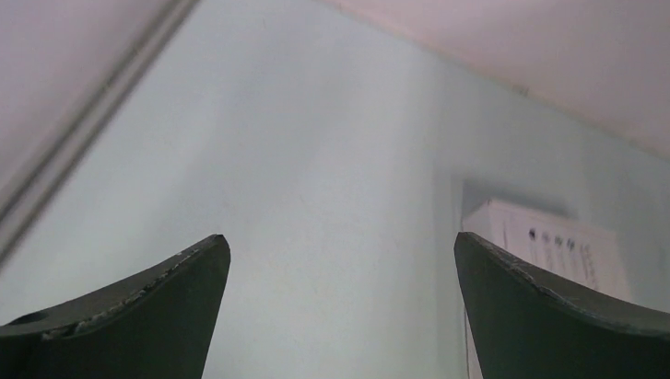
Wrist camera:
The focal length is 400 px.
The distance between the lens and the spot at pixel (413, 6) is 67.4 centimetres.
As far as I can tell, the spot at pixel (289, 26) is 62.4 centimetres from the camera.
In this image, the depth of the spot at pixel (496, 279) is roughly 10.8 centimetres.
In this image, the depth of the spot at pixel (594, 93) is roughly 72.3 centimetres.
The spot at pixel (104, 18) sits 48.8 centimetres from the camera.
The depth of the spot at pixel (138, 30) is 54.8 centimetres.
